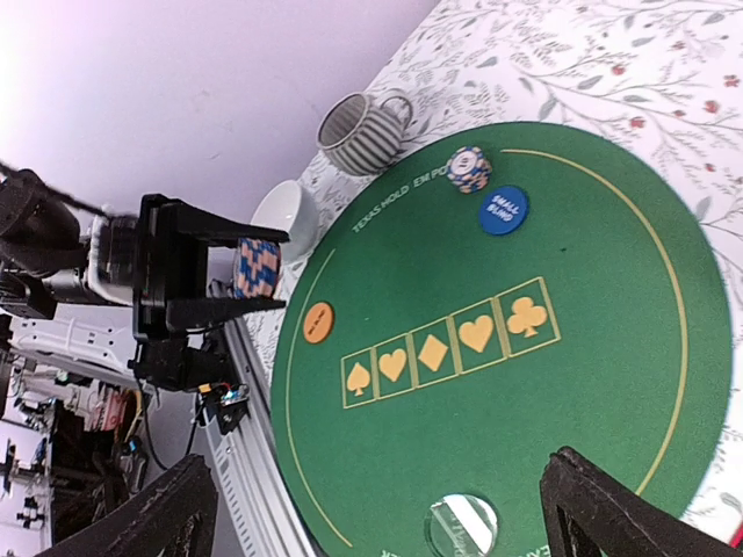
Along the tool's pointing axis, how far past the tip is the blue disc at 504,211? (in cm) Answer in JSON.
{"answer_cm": 26.9}
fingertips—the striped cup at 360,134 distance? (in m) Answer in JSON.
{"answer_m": 0.397}
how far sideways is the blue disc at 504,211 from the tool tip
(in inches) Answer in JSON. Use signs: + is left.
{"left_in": -4.6}
